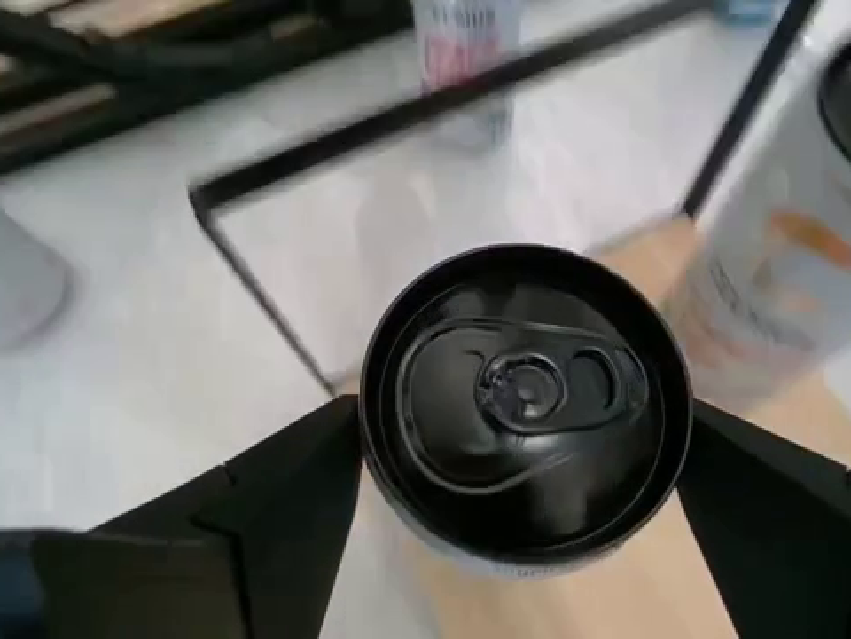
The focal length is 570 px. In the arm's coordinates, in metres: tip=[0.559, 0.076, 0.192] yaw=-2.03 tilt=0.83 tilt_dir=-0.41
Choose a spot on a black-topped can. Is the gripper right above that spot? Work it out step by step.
Black-topped can: pixel (527, 391)
Going straight down, the gripper lands at: (526, 418)
Gap right in the image ≈ 0.000 m
Gap up in the image ≈ 0.000 m
Image right, in the arm's axes = (cos(yaw), sin(yaw)) = (cos(-2.03), sin(-2.03)) = (-0.443, -0.896)
Image up, in the arm's axes = (-sin(yaw), cos(yaw)) = (0.896, -0.443)
Move = gap right × image right + gap up × image up = 0.000 × (-0.443, -0.896) + 0.000 × (0.896, -0.443) = (0.000, 0.000) m
Target = tip + move = (0.559, 0.076) + (0.000, 0.000) = (0.559, 0.076) m
Distance to move = √(0.000² + 0.000²) = 0.000 m
Lined up (within 0.02 m)? 0.000 < 0.02, so yes
